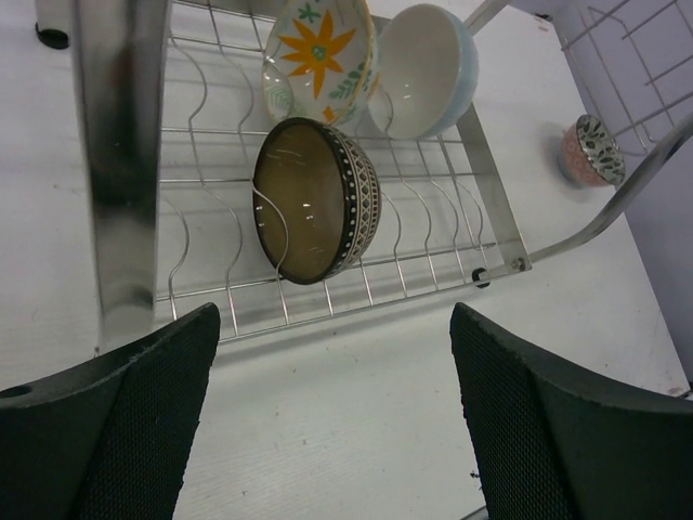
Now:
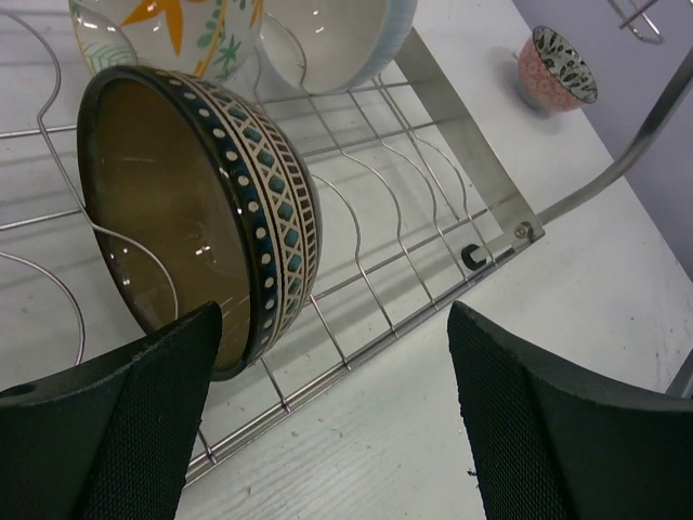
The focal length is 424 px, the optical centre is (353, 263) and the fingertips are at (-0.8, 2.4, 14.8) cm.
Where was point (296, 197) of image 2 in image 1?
[372, 198]
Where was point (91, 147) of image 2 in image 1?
[268, 149]
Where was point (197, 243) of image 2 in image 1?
[308, 212]
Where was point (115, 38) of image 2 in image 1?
[282, 83]
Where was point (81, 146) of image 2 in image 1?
[264, 148]
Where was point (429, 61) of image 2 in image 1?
[478, 129]
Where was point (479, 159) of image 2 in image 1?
[498, 207]
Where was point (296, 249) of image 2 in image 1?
[366, 223]
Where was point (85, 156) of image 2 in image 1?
[263, 153]
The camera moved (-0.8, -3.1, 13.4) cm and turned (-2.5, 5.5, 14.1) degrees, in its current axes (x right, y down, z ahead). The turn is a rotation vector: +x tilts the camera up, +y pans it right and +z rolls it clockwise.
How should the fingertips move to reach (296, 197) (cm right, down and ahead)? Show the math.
Same point in image 1: (372, 198)
Lens distortion: small, but the shift is too small to rely on once the turn is undone
Estimated depth ≈ 13.3 cm
Right of the camera = (x − centre x) × depth / focal length = (296 − 353) × 13.3 / 424 = -1.8 cm
Down from the camera = (y − centre y) × depth / focal length = (197 − 263) × 13.3 / 424 = -2.1 cm
Offset = (right, down, depth) − fingertips = (-1.8, -2.1, 13.3) − (-0.8, 2.4, 14.8) = (-1.0, -4.5, -1.5) cm
Between the fingers? no
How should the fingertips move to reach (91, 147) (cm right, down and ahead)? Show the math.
Same point in image 1: (268, 149)
Lens distortion: small
With the camera's turn undone = (268, 149) rotated by (2.5, -5.5, -14.1) degrees = (195, 156)
Disparity in x = 195 − 91 = 104 px
Pixels from centre = 195 − 353 = -158 px
Depth = (focal length × move right − pixels from centre × move ahead) / disparity = (424 × (-0.8) − (-158) × 13.4) / 104 = (-339.2 − (-2117.2)) / 104 = 1778 / 104 = 17.1 cm
Right of the camera = (x − centre x) × depth / focal length = (91 − 353) × 17.1 / 424 = -10.6 cm
Down from the camera = (y − centre y) × depth / focal length = (147 − 263) × 17.1 / 424 = -4.7 cm
Offset = (right, down, depth) − fingertips = (-10.6, -4.7, 17.1) − (-0.8, 2.4, 14.8) = (-9.8, -7.1, 2.3) cm
Between the fingers? no
